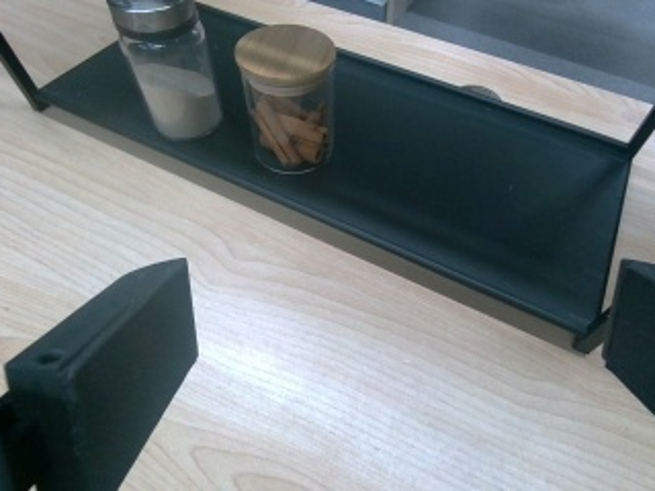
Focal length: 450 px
1. Estimate depth: point (441, 70). Tell me briefly.
Somewhere near 17.3 inches.
2. Estimate how far from the lens point (3, 60) is. Tell me briefly.
Depth: 14.2 inches.
3. Point (336, 99) from point (441, 70), distance? Tell me briefly.
Best guess: 4.9 inches.
4. camera to point (35, 84) longer than camera to point (590, 453)? Return a boolean.
True
5. Depth estimate for point (359, 207), please. Tell me briefly.
It's about 12.7 inches away.
6. At what distance from the camera does point (336, 99) appear? Tell me briefly.
Around 15.5 inches.
7. Point (557, 58): more than 130 inches from the lens or not? Return a boolean.
False
8. Distance of point (35, 84) relative to point (3, 60)? Tell me briefly.
2.6 inches or so.
